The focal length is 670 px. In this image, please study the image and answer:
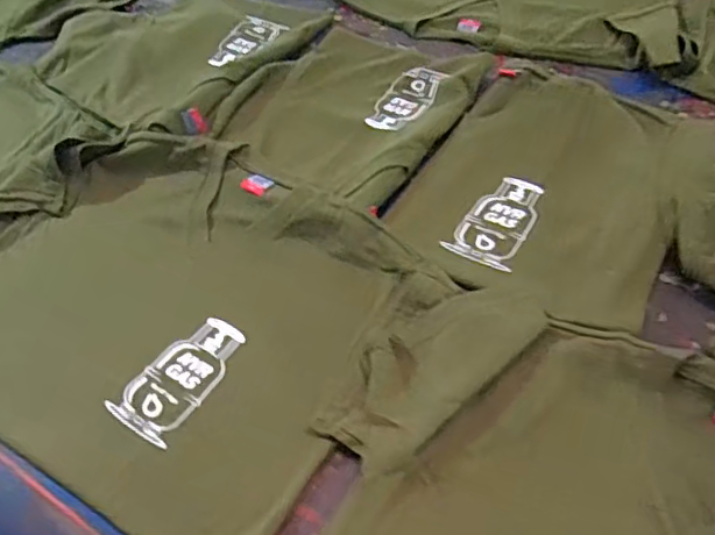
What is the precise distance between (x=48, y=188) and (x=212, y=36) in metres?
0.341

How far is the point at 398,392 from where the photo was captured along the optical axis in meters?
0.562

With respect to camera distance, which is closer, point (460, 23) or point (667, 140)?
point (667, 140)

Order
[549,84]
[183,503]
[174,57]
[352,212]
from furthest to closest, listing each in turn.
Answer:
[174,57] → [549,84] → [352,212] → [183,503]

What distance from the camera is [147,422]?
58.3 cm

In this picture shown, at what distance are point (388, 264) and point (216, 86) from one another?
0.341 meters

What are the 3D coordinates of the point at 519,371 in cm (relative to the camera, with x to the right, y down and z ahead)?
(13.8, 8.9, 57.0)

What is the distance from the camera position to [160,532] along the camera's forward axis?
513mm

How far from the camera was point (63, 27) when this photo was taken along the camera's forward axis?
99.1 cm

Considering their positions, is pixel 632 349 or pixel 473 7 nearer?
pixel 632 349

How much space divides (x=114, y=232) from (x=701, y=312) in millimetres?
595

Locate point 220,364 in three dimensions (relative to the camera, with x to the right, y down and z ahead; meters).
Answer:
(-0.126, 0.089, 0.614)

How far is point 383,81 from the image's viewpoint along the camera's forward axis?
2.789 ft

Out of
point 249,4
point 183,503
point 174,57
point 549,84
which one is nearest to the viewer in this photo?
point 183,503

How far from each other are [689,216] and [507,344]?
0.230 m

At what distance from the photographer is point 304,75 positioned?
86.0cm

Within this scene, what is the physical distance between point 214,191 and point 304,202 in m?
0.115

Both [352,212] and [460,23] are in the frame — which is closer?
[352,212]

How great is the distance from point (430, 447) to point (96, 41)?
753mm

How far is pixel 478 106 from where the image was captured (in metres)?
0.797

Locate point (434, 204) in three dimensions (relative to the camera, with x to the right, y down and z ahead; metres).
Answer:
(0.082, -0.068, 0.712)

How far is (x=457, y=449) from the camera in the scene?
0.537 metres

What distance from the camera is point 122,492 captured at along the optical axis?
1.769 feet
